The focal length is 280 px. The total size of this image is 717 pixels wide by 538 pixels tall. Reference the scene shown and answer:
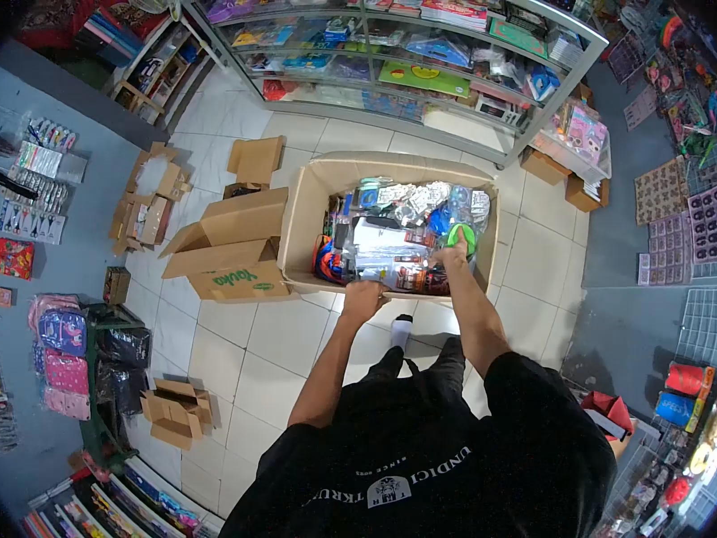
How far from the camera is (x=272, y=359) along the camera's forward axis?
4.669 ft

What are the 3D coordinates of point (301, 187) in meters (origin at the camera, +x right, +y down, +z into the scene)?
(-0.136, -0.196, 0.634)

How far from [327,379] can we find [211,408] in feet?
4.783

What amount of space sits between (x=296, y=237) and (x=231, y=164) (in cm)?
119.4

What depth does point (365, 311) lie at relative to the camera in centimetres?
53.9

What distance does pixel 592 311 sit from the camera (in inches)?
42.77

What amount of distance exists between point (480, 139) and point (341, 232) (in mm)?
933

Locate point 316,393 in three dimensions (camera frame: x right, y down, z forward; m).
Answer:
(-0.066, 0.195, 0.399)

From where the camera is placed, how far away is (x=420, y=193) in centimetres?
67.7

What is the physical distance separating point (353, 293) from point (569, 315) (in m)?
1.415

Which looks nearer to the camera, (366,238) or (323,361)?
(323,361)

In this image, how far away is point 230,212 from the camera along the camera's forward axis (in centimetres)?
111.4

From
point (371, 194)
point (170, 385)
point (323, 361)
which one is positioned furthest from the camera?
point (170, 385)

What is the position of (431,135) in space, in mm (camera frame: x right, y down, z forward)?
(376, -689, 1273)

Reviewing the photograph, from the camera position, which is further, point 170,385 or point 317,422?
point 170,385

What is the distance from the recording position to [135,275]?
1.514 meters

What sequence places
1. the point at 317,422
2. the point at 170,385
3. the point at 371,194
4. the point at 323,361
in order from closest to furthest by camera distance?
the point at 317,422 < the point at 323,361 < the point at 371,194 < the point at 170,385

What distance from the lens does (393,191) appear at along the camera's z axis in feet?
2.312

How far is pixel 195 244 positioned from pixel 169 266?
0.141m

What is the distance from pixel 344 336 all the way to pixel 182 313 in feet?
4.842

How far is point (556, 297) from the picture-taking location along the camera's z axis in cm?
124.3

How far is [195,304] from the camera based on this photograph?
58.04 inches
